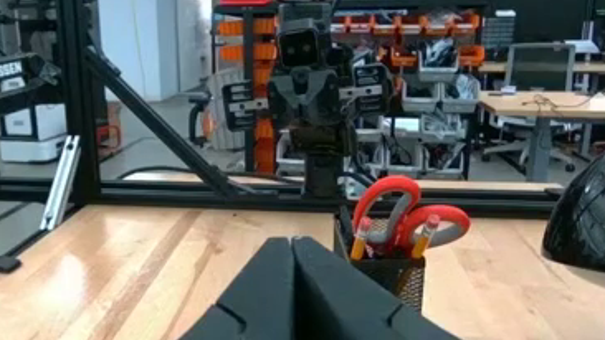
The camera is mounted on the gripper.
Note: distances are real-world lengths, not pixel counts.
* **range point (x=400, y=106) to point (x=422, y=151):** 21 cm.
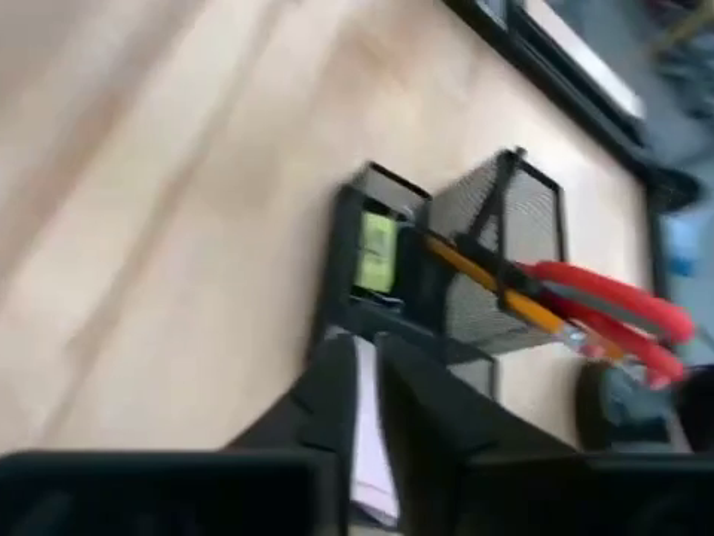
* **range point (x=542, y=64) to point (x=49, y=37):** 50 cm.
